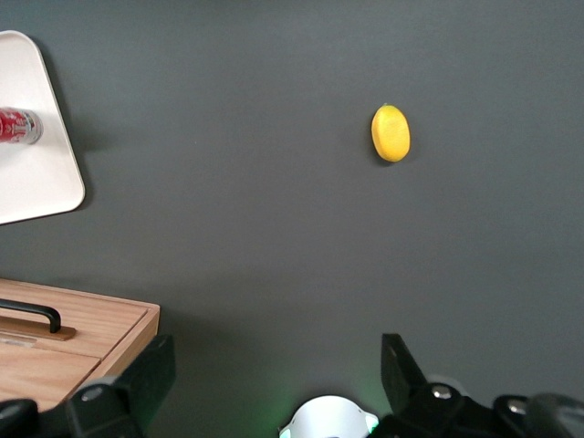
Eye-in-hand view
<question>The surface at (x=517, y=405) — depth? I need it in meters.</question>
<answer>Approximately 0.087 m.</answer>
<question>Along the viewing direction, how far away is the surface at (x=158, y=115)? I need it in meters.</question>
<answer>Approximately 0.528 m.</answer>
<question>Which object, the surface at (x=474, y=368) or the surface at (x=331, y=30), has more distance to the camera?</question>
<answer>The surface at (x=474, y=368).</answer>
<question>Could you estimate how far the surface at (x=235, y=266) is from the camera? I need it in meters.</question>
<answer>Approximately 0.583 m.</answer>
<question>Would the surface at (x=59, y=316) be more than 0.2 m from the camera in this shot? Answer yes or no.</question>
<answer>Yes.</answer>
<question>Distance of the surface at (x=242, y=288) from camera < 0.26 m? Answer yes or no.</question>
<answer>No.</answer>
